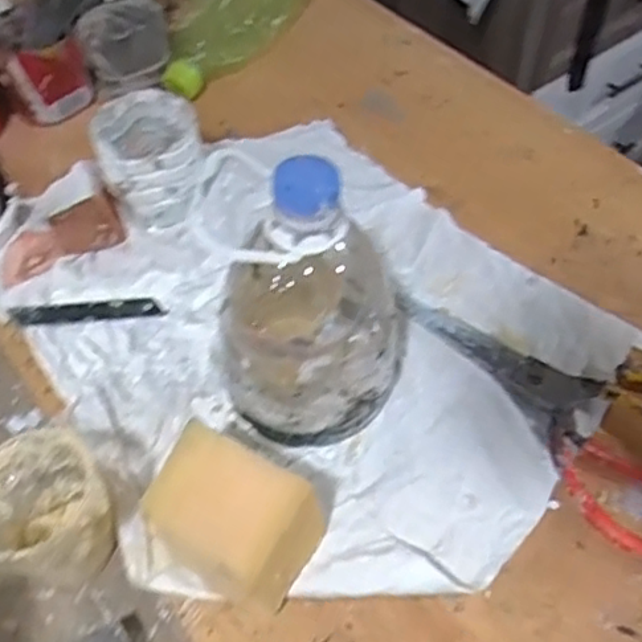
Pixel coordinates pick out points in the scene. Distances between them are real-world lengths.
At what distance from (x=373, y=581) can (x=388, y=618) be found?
2.1 cm

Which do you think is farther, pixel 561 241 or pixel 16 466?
pixel 561 241

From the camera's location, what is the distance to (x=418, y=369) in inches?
18.76

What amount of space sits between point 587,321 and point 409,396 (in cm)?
12.8

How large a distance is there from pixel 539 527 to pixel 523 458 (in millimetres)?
38

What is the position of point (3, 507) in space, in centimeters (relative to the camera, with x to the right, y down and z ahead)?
(-15.9, 9.3, 37.9)

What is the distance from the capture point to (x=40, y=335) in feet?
1.605

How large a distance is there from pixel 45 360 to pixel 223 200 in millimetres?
175

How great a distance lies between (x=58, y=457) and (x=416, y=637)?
0.668 feet

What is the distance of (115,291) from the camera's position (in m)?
0.521

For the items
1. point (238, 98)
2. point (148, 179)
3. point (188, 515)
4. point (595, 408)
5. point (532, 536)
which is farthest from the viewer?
point (238, 98)

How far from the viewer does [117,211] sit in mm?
547

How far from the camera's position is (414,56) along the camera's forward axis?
0.671 meters

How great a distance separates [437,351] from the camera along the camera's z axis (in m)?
0.476

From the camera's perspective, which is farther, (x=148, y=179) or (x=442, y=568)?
(x=148, y=179)

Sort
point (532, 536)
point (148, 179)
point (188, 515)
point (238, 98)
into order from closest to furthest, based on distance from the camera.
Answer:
point (188, 515)
point (532, 536)
point (148, 179)
point (238, 98)

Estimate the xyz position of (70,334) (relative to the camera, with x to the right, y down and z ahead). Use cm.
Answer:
(-16.4, 0.9, 49.4)

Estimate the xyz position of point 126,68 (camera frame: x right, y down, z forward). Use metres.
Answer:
(-0.162, -0.211, 0.627)

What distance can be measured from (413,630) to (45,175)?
457 mm

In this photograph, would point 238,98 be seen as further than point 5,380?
Yes

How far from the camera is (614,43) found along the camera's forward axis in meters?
1.275

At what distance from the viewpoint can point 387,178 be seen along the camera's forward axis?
1.888 ft

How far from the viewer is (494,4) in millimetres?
1183
